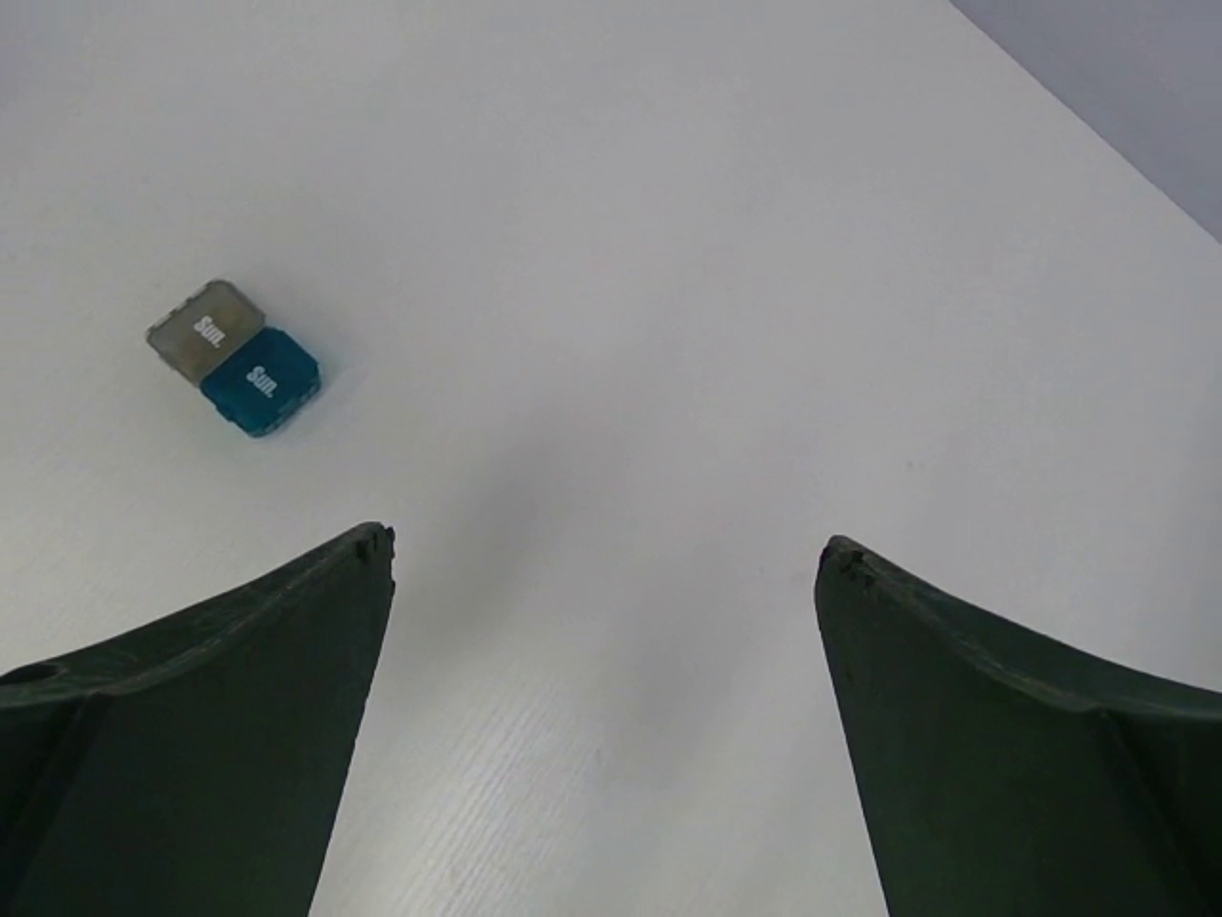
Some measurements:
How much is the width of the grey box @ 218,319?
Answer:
3.8 centimetres.
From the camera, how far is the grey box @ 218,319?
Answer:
29.5 centimetres.
